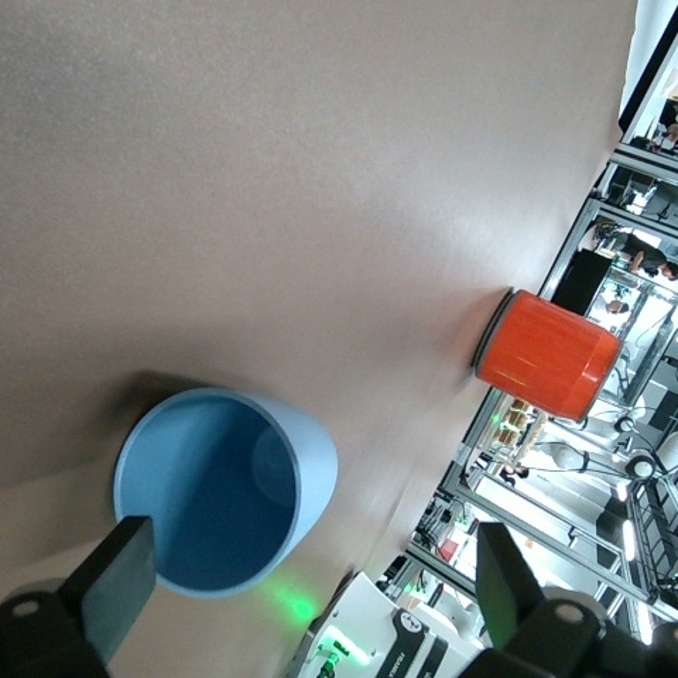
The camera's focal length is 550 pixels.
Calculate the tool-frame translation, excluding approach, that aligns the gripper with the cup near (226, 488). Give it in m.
Left: 0.055 m, down: 0.024 m
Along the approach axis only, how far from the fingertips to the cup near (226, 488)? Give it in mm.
124 mm
